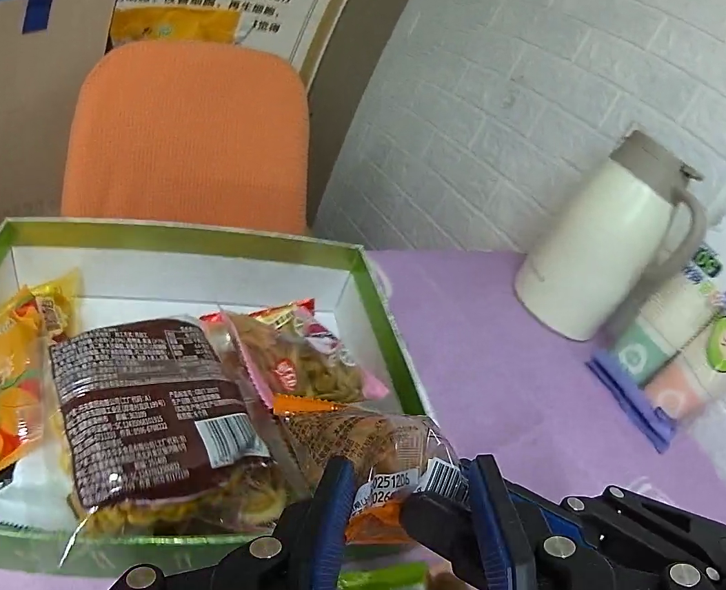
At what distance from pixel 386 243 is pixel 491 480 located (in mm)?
833

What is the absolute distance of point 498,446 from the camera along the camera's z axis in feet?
0.992

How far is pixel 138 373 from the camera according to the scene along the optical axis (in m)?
0.147

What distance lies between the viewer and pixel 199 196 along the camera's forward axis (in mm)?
555

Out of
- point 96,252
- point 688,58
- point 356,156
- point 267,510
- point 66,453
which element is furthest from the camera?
point 356,156

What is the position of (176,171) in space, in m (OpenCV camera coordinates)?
(-0.254, -0.173, 0.522)

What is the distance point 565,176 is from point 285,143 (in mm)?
411

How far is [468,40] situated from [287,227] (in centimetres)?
48.2

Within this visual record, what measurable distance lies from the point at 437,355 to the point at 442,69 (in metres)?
0.630

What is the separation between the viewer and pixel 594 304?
44.0cm

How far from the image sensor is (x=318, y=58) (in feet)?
2.809

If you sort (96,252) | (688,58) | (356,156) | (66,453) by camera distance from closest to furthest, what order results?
(66,453), (96,252), (688,58), (356,156)

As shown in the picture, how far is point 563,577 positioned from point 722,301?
43.1 cm

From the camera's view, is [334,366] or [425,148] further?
[425,148]

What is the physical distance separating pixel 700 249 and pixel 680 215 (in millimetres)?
50

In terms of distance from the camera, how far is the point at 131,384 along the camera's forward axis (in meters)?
0.140

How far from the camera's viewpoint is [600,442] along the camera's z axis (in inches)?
13.60

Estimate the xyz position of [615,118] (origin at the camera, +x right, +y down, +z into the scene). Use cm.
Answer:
(33.4, -25.9, 47.7)

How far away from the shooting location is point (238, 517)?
0.150m

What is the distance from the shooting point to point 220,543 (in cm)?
13.1

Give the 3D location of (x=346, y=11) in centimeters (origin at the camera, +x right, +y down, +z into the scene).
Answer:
(-5.5, -62.9, 78.6)

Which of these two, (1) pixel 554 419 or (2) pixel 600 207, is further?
(2) pixel 600 207

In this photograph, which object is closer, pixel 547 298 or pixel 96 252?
pixel 96 252
